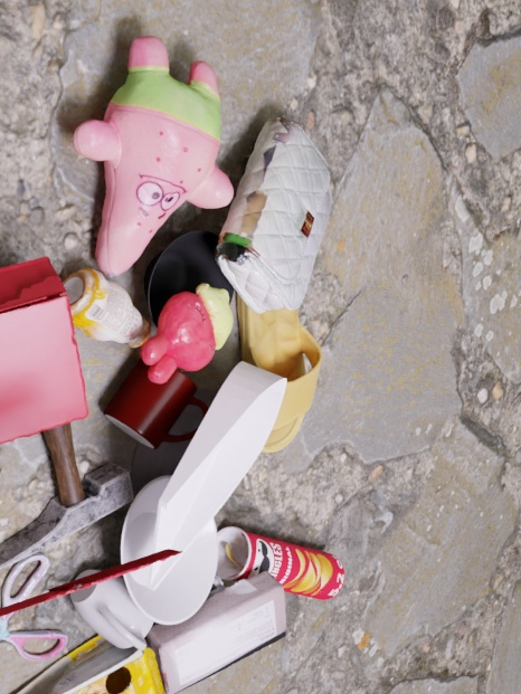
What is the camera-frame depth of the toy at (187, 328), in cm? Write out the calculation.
Opposite edges: (211, 285), (156, 384)
Physical span across the line of sight ≈ 12.1 cm
Span in pixels = √((211 - 156)² + (384 - 285)²) = 113 px
Focal length ≈ 1030 px
Distance from the camera = focal length × physical span / span in pixels = 1030 × 12.1 / 113 = 110.3 cm
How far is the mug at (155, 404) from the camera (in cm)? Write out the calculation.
Opposite edges: (120, 384), (193, 435)
Physical span across the line of sight ≈ 9.9 cm
Span in pixels = √((193 - 120)² + (435 - 384)²) = 89 px
Distance from the camera = focal length × physical span / span in pixels = 1030 × 9.9 / 89 = 114.6 cm
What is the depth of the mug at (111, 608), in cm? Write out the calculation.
Opposite edges: (93, 585), (141, 648)
Physical span across the line of sight ≈ 9.2 cm
Span in pixels = √((141 - 93)² + (648 - 585)²) = 79 px
Distance from the camera = focal length × physical span / span in pixels = 1030 × 9.2 / 79 = 119.9 cm
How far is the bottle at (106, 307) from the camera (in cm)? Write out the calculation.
Opposite edges: (65, 280), (142, 343)
Physical span across the line of sight ≈ 10.5 cm
Span in pixels = √((142 - 65)² + (343 - 280)²) = 99 px
Distance from the camera = focal length × physical span / span in pixels = 1030 × 10.5 / 99 = 109.2 cm
